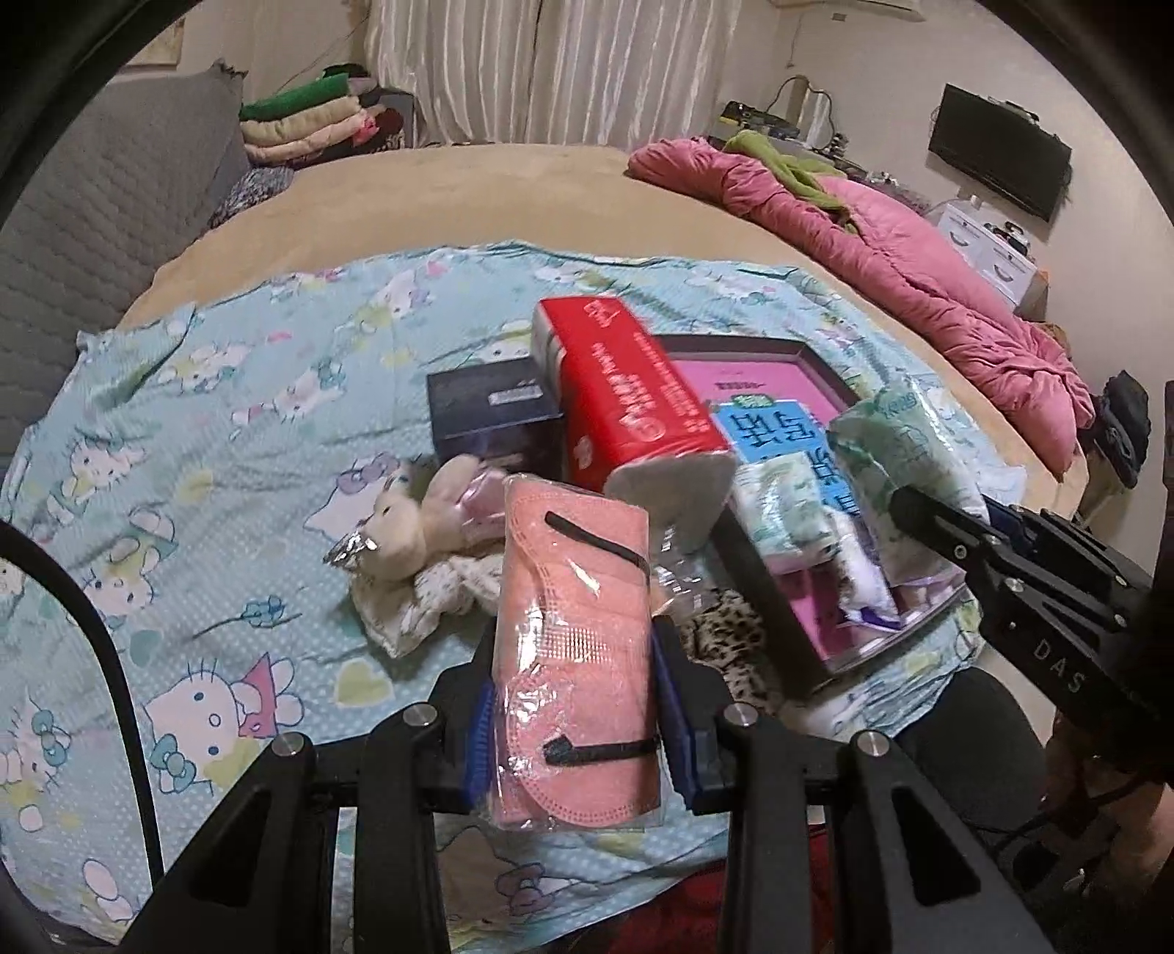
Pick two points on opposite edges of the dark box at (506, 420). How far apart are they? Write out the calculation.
Physical size ≈ 7.3 cm
Opposite edges: (431, 429), (560, 414)
Apparent size = √((560 − 431)² + (429 − 414)²) = 130 px
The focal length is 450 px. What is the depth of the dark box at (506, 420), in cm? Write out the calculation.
Depth = focal length × physical size / apparent size = 450 × 7.3 / 130 = 25.3 cm
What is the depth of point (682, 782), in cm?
7.0
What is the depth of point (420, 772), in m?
0.07
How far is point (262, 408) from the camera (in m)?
0.31
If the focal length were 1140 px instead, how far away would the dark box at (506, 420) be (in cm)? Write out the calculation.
Depth = focal length × physical size / apparent size = 1140 × 7.3 / 130 = 64.0 cm
